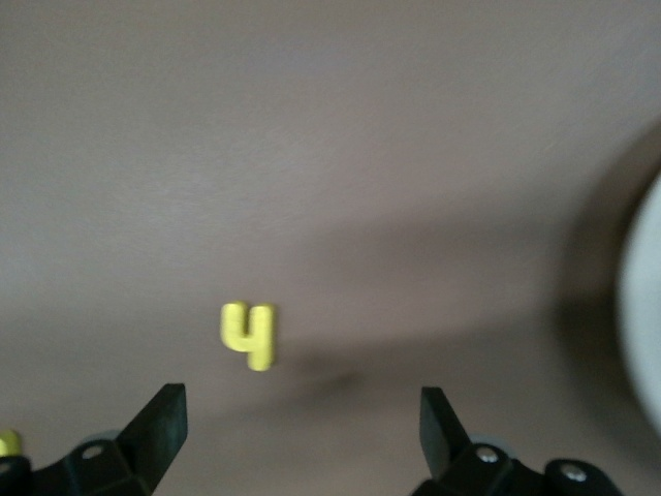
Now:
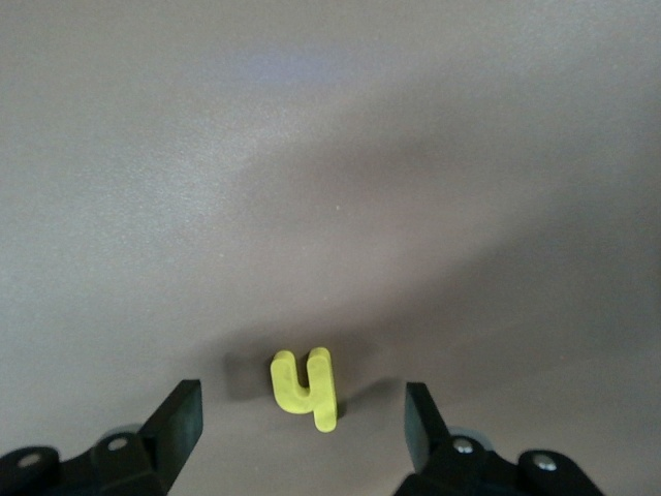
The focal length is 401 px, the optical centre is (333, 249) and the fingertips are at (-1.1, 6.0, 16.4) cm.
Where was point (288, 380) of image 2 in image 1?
[233, 321]
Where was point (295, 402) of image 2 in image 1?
[237, 341]
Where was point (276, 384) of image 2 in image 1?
[223, 323]
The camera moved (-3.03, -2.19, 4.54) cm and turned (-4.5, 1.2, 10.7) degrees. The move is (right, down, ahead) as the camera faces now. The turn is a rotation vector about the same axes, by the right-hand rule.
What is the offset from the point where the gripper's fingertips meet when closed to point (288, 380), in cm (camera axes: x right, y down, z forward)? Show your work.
Same point in image 1: (233, 321)
Lens distortion: small
With the camera's turn undone = (233, 321) rotated by (4.5, -1.2, -10.7) degrees = (238, 307)
Parallax in y = 307 - 380 = -73 px
Pixels from centre = 307 - 249 = 58 px
Depth = (focal length * move down - pixels from centre * move ahead) / parallax = (401 * (-2.19) - 58 * 4.54) / (-73) = (-878.19 - 263.32) / (-73) = -1141.51 / (-73) = 15.6 cm
Right of the camera = (x - centre x) * depth / focal length = (288 - 333) * 15.6 / 401 = -1.8 cm
Down from the camera = (y - centre y) * depth / focal length = (380 - 249) * 15.6 / 401 = 5.1 cm
Offset = (right, down, depth) - fingertips = (-1.8, 5.1, 15.6) - (-1.1, 6.0, 16.4) = (-0.7, -0.9, -0.8) cm
Would the fingertips close on that exact spot? yes
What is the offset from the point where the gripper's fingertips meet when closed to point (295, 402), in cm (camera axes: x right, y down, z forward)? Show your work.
Same point in image 1: (237, 341)
Lens distortion: small
With the camera's turn undone = (237, 341) rotated by (4.5, -1.2, -10.7) degrees = (245, 326)
Parallax in y = 326 - 402 = -76 px
Pixels from centre = 326 - 249 = 77 px
Depth = (focal length * move down - pixels from centre * move ahead) / parallax = (401 * (-2.19) - 77 * 4.54) / (-76) = (-878.19 - 349.58) / (-76) = -1227.77 / (-76) = 16.2 cm
Right of the camera = (x - centre x) * depth / focal length = (295 - 333) * 16.2 / 401 = -1.5 cm
Down from the camera = (y - centre y) * depth / focal length = (402 - 249) * 16.2 / 401 = 6.2 cm
Offset = (right, down, depth) - fingertips = (-1.5, 6.2, 16.2) - (-1.1, 6.0, 16.4) = (-0.4, 0.2, -0.2) cm
Would the fingertips close on that exact spot? yes
